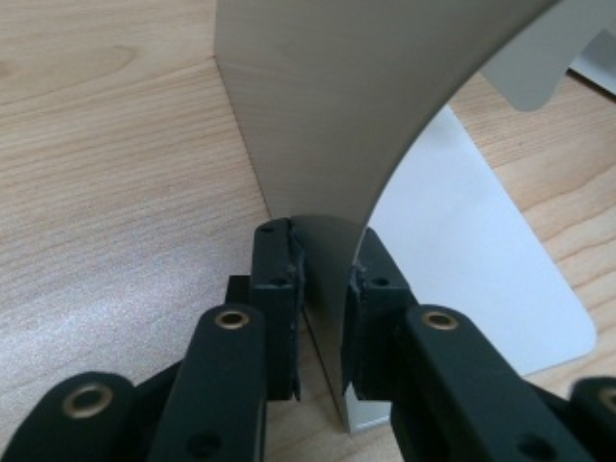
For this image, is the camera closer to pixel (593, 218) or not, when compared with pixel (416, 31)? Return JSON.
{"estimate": false}
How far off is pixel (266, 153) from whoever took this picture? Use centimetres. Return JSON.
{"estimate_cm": 10.4}
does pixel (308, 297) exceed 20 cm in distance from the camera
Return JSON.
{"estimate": false}
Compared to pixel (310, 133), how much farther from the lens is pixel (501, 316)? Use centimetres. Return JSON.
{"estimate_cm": 4.4}
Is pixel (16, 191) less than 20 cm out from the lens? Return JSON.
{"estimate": true}
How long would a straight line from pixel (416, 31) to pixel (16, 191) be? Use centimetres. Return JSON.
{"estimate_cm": 10.9}
